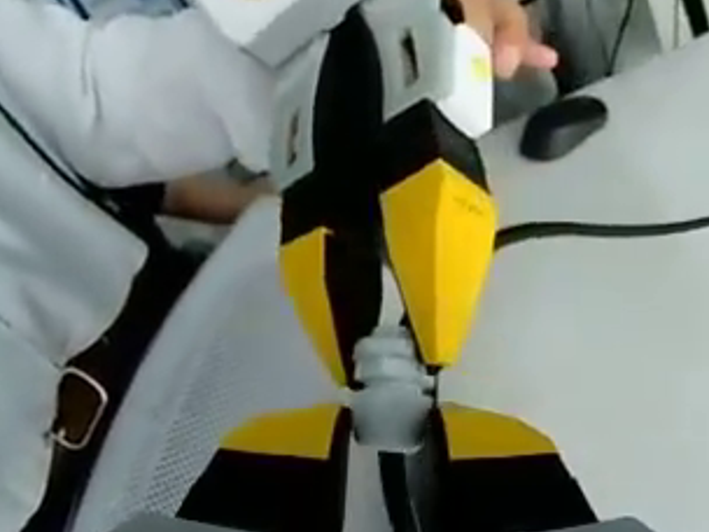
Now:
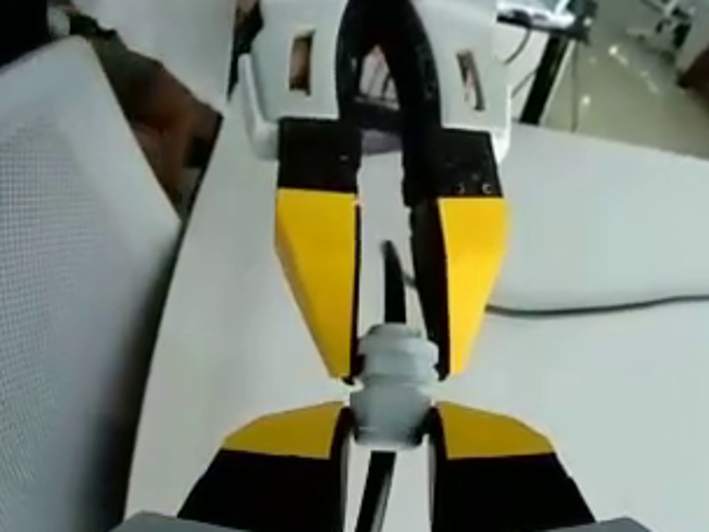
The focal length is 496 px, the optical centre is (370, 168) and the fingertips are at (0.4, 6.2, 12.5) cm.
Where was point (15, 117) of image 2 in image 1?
[240, 277]
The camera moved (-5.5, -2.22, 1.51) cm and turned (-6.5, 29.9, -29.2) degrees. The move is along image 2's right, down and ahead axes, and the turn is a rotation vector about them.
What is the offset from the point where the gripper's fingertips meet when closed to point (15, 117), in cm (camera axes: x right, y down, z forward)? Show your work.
Match in image 1: (240, 277)
Lens distortion: too large to triangulate
Estimated depth ≈ 21.8 cm
Right of the camera ≈ -19.3 cm
Down from the camera ≈ -2.8 cm
Offset = (right, down, depth) - fingertips = (-19.3, -2.8, 21.8) - (0.4, 6.2, 12.5) = (-19.7, -9.0, 9.3) cm
If I closed now, would that point be between the fingertips? no
